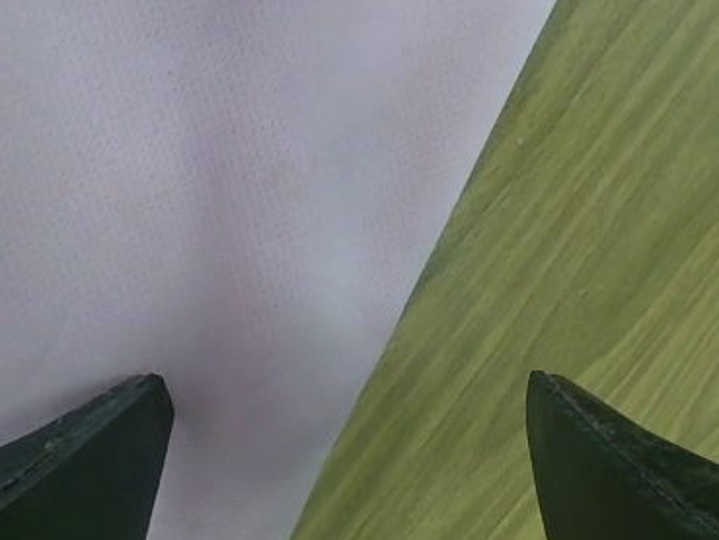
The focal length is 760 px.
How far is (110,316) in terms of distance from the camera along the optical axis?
145 mm

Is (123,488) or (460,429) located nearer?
(123,488)

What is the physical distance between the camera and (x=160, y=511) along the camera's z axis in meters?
0.159

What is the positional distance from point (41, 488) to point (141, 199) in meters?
0.064

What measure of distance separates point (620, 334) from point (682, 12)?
84 mm

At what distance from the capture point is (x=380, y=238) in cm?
16.8

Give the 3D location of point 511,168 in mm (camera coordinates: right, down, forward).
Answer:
(36, -24, 179)

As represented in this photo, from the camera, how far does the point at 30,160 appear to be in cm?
13.3

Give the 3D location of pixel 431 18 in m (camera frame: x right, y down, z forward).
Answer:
(0.015, -0.052, 0.161)

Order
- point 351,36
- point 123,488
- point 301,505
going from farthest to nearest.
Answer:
point 301,505, point 351,36, point 123,488

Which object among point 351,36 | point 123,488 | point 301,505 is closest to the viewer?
point 123,488

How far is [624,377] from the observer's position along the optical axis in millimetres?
213

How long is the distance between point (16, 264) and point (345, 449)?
82mm

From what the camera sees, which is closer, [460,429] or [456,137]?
[456,137]

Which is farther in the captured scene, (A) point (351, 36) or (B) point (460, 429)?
(B) point (460, 429)

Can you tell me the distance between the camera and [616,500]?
9.4cm

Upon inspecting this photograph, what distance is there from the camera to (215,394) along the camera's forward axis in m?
0.159

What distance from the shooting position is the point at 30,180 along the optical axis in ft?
0.439

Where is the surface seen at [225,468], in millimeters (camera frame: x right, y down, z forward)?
(-29, 43, 163)

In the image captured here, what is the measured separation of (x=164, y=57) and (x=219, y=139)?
17 mm

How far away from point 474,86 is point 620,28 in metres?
0.044

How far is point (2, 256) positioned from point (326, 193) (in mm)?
62

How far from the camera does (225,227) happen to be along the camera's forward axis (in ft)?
0.496
